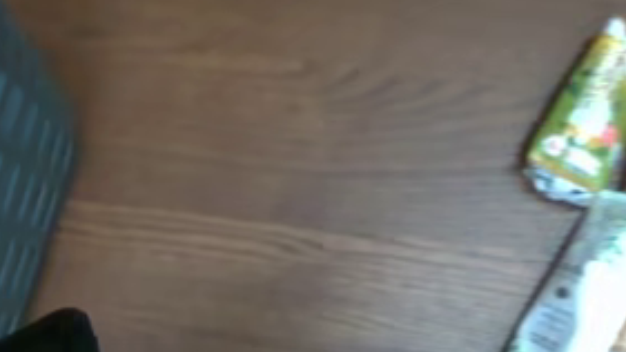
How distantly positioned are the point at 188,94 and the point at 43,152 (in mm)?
120

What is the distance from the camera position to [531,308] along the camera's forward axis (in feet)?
1.566

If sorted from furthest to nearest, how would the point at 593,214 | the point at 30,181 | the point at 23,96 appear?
1. the point at 593,214
2. the point at 30,181
3. the point at 23,96

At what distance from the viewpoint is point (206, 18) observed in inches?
21.95

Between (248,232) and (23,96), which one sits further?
(248,232)

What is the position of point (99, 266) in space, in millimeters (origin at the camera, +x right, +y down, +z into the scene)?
(-135, 57, 520)

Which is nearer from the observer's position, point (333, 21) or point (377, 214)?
point (377, 214)

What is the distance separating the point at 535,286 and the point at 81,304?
0.298 metres

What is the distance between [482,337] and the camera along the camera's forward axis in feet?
1.602

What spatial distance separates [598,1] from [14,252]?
1.424ft

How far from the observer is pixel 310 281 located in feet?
1.661

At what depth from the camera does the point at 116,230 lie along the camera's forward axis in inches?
20.66

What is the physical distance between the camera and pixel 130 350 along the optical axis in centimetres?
50.6

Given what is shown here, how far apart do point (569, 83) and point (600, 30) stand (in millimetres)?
55

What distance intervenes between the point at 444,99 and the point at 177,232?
8.13 inches

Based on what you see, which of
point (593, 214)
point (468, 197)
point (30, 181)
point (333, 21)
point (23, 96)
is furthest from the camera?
point (333, 21)

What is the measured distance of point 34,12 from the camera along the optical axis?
568 millimetres

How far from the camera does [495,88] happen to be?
0.529 meters

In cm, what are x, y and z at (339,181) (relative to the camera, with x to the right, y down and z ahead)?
(2.1, 0.3, 52.1)

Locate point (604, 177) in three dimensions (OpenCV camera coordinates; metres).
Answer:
(0.197, 0.002, 0.468)

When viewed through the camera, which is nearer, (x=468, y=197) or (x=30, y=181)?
(x=30, y=181)

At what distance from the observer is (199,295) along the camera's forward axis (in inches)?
20.09

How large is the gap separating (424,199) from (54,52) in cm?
28.5
